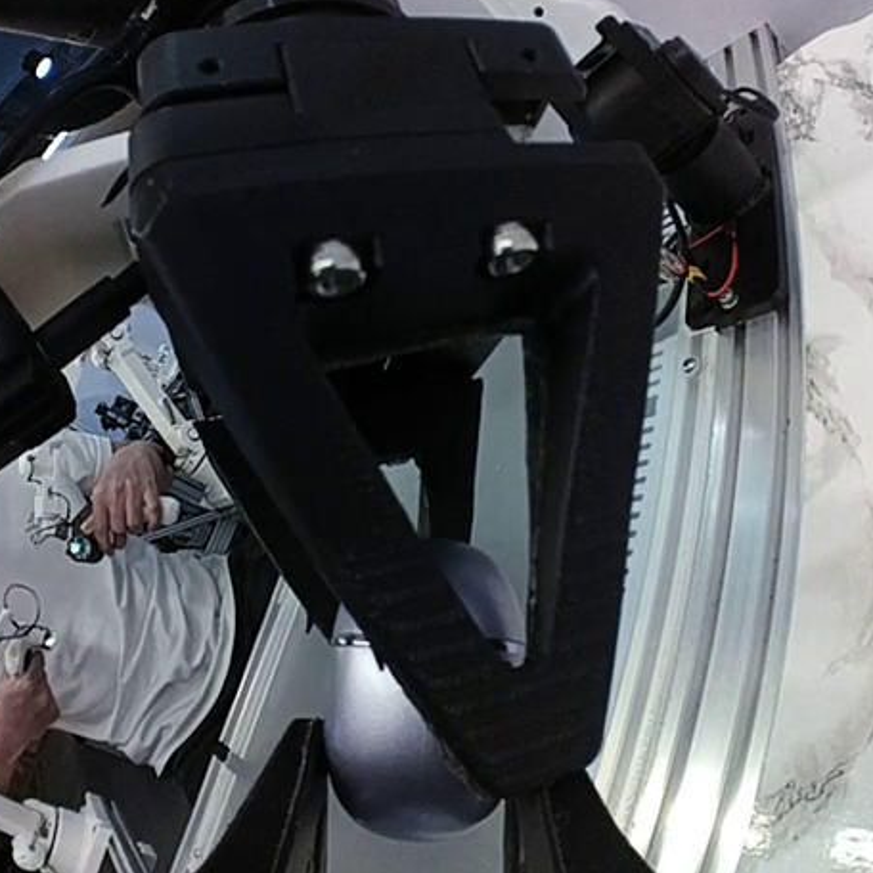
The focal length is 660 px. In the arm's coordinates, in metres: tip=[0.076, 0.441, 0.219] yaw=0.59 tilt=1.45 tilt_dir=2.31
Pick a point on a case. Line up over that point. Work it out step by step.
Case: pixel (393, 749)
Going straight down, the gripper lands at: (820, 833)
Offset right in the picture ≈ 0.012 m (measured in the arm's xy plane; from this camera angle, the point appears left of the landing spot)
Offset up in the picture ≈ -0.007 m (measured in the arm's xy plane; from this camera angle, the point appears above the landing spot)
Picture right, in the arm's axes = (cos(yaw), sin(yaw)) = (cos(0.59), sin(0.59)) = (0.831, 0.556)
Picture up, in the arm's axes = (-sin(yaw), cos(yaw)) = (-0.556, 0.831)
Move = offset right × picture right + offset up × picture up = 0.012 × (0.831, 0.556) + (-0.007) × (-0.556, 0.831) = (0.014, 0.001) m
Target = tip + move = (0.076, 0.441) + (0.014, 0.001) = (0.090, 0.442) m
Distance to move = √(0.014² + 0.001²) = 0.014 m
Lined up to begin with (within 0.02 m)? 0.014 < 0.02, so yes
